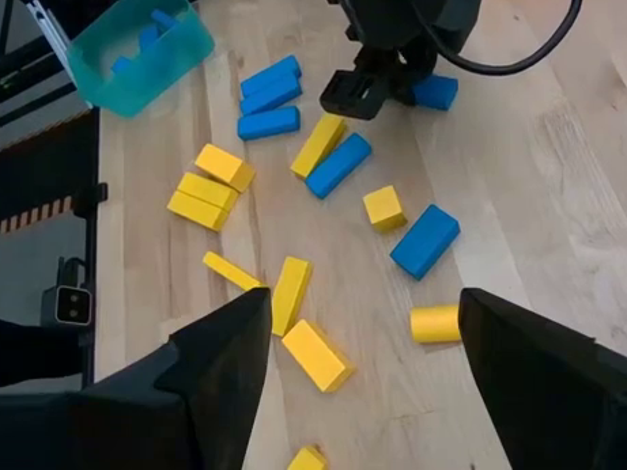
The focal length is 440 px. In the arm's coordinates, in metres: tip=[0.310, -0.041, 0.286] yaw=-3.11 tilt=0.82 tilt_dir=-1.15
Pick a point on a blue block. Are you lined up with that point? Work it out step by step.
Blue block: at (429, 238)
Going straight down, the gripper lands at: (478, 373)
Offset right in the picture ≈ -0.026 m
Offset up in the picture ≈ 0.110 m
Picture right, in the arm's axes = (cos(yaw), sin(yaw)) = (cos(-3.11), sin(-3.11)) = (-1.000, -0.032)
Picture up, in the arm's axes = (-sin(yaw), cos(yaw)) = (0.032, -1.000)
Move = offset right × picture right + offset up × picture up = -0.026 × (-1.000, -0.032) + 0.110 × (0.032, -1.000) = (0.030, -0.109) m
New position = tip + move = (0.310, -0.041) + (0.030, -0.109) = (0.340, -0.150) m
Distance to move = √(0.030² + (-0.109)²) = 0.113 m
Lined up (within 0.02 m)? 0.113 ≥ 0.02, so no
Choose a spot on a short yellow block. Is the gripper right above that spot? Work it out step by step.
Short yellow block: at (216, 162)
Going straight down, the gripper lands at: (478, 373)
Offset right in the picture ≈ -0.249 m
Offset up in the picture ≈ 0.228 m
Picture right, in the arm's axes = (cos(yaw), sin(yaw)) = (cos(-3.11), sin(-3.11)) = (-1.000, -0.032)
Picture up, in the arm's axes = (-sin(yaw), cos(yaw)) = (0.032, -1.000)
Move = offset right × picture right + offset up × picture up = -0.249 × (-1.000, -0.032) + 0.228 × (0.032, -1.000) = (0.256, -0.220) m
New position = tip + move = (0.310, -0.041) + (0.256, -0.220) = (0.566, -0.261) m
Distance to move = √(0.256² + (-0.220)²) = 0.338 m
Lined up (within 0.02 m)? 0.338 ≥ 0.02, so no
